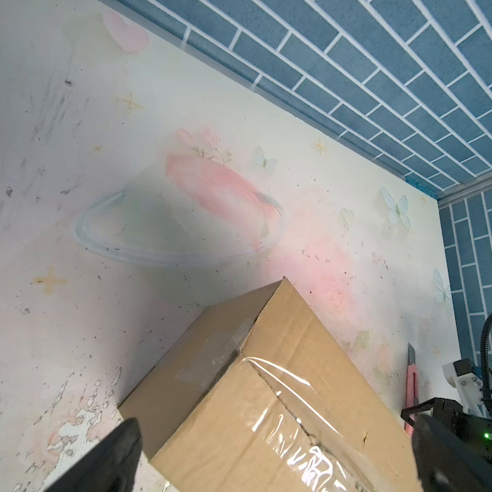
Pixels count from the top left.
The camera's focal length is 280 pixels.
Tell me how far the end effector's fingertips are from the box at (256, 408).
Options: 6 cm | 8 cm

8 cm

